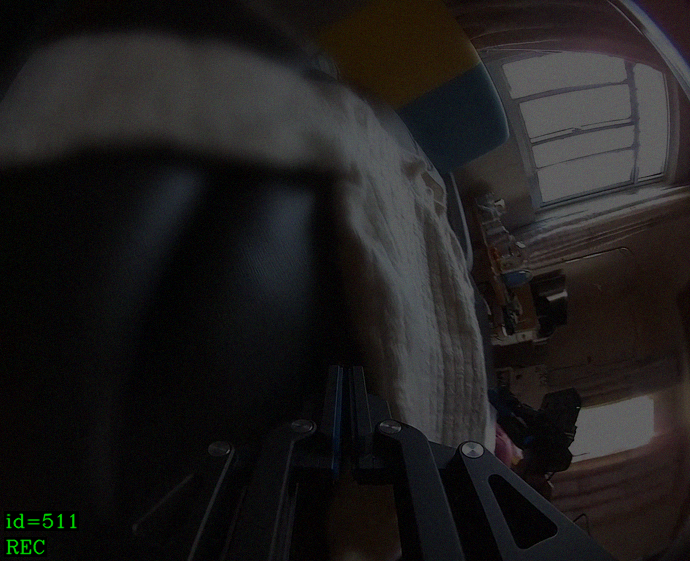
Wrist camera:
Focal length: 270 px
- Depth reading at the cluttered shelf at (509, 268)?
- 151.2 centimeters
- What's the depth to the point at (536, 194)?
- 129.0 centimeters
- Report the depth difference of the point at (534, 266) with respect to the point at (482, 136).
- 71.9 centimeters
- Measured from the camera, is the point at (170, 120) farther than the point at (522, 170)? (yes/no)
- no
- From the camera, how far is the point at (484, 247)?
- 113.7 centimeters
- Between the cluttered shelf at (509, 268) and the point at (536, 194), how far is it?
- 54.6 centimeters
